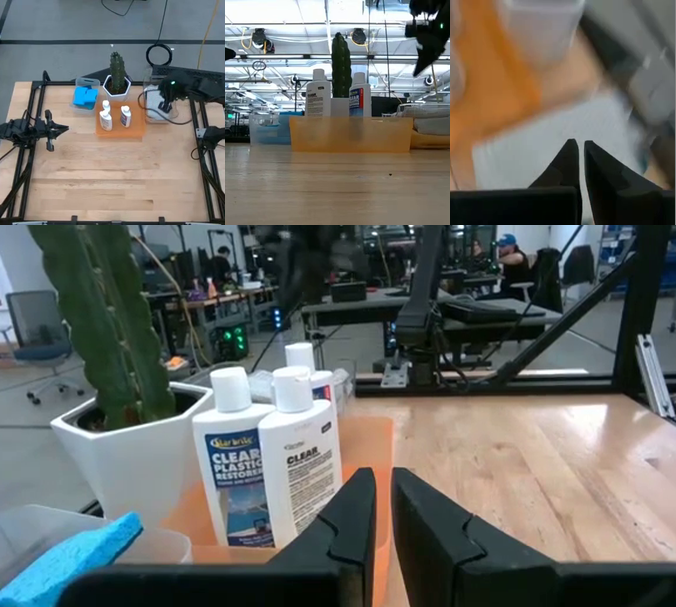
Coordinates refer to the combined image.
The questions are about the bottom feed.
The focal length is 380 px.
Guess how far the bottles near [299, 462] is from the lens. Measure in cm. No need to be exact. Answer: 27 cm
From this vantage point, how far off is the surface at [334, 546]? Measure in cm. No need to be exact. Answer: 6 cm
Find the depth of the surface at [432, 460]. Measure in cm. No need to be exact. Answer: 50 cm
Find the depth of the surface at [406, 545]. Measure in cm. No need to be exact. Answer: 9 cm
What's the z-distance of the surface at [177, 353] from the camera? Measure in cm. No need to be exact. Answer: 448 cm
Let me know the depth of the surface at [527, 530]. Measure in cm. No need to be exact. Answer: 36 cm
